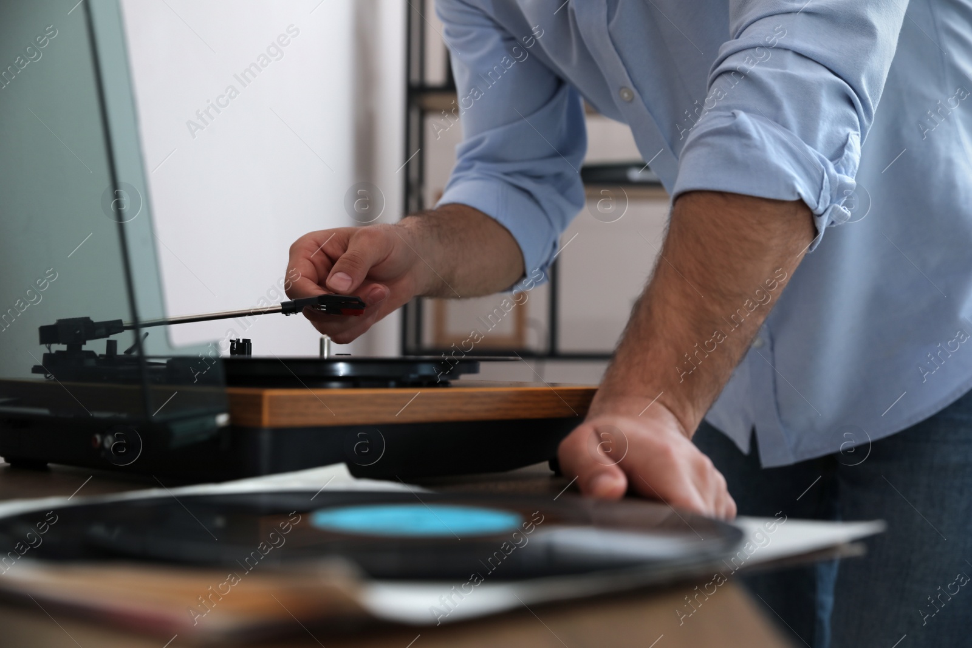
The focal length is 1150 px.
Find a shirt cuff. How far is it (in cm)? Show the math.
Location: (767, 165)
Edges: (685, 146), (855, 186)
Size in pixels = sqrt((855 - 685)^2 + (186 - 146)^2) = 175 px
Real size ≈ 13.0 cm
Depth = focal length * real size / size in pixels = 1150 * 13.0 / 175 = 85.4 cm
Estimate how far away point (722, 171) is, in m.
0.856
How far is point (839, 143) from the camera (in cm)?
89.1
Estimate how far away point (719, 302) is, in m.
0.859
